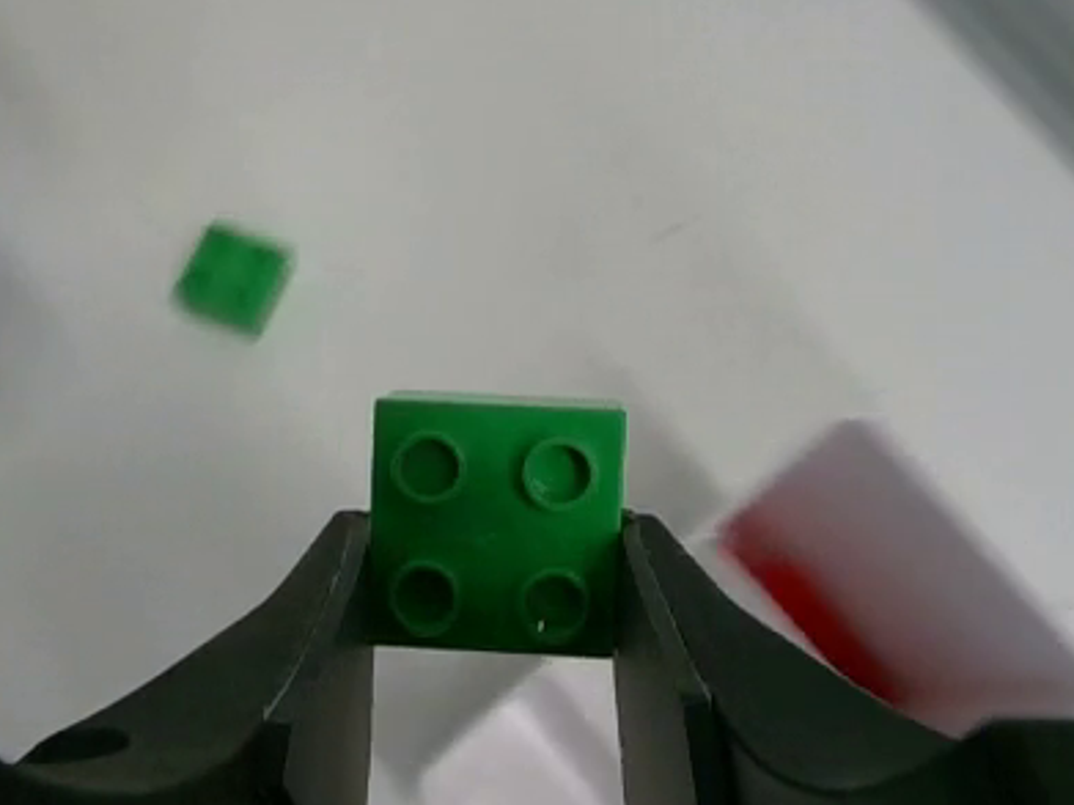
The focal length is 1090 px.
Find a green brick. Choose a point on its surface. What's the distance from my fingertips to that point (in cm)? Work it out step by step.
Where the fingertips would meet: at (497, 538), depth ≈ 14.9 cm
Green brick: at (493, 493), depth ≈ 13.3 cm
Forward = object depth - fingertip depth = 13.3 - 14.9 = -1.6 cm
Right of the fingertips ≈ 0.0 cm
Down from the fingertips ≈ -0.8 cm
Distance = √(forward² + right² + down²) = √((-1.6)² + 0.0² + (-0.8)²) = 1.8 cm
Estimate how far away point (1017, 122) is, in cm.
48.2
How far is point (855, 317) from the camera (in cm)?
43.7
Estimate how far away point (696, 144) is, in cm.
45.6
